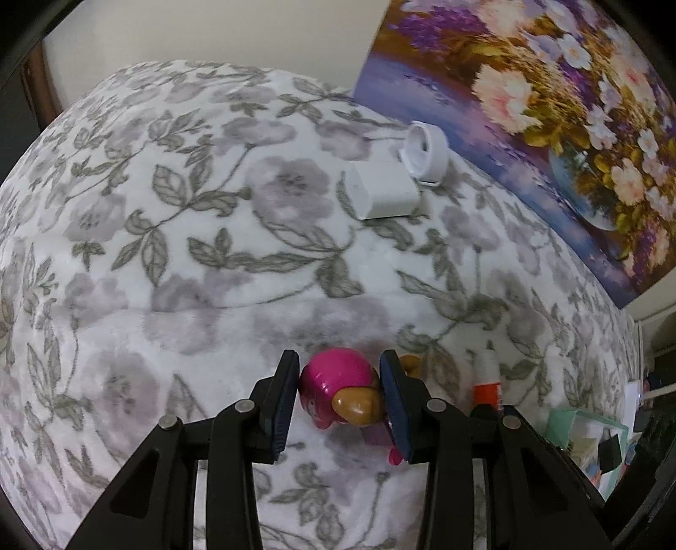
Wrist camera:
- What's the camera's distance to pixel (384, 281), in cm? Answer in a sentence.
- The range from the camera to pixel (384, 281) is 16.8 centimeters.
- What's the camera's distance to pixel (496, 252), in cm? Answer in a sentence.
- The range from the camera to pixel (496, 252) is 20.3 centimeters.
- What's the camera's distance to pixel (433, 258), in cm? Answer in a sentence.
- The range from the camera to pixel (433, 258) is 18.3 centimeters.
